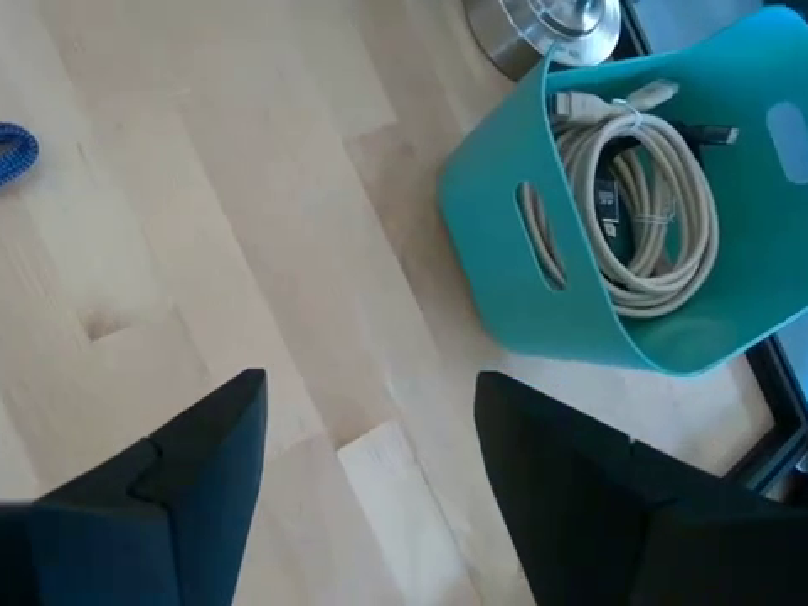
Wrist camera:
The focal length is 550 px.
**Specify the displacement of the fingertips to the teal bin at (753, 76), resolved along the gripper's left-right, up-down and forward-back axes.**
Expressed in the hand's own frame, the displacement to the teal bin at (753, 76) is 29.6 cm to the right, 7.0 cm up and 32.7 cm forward.

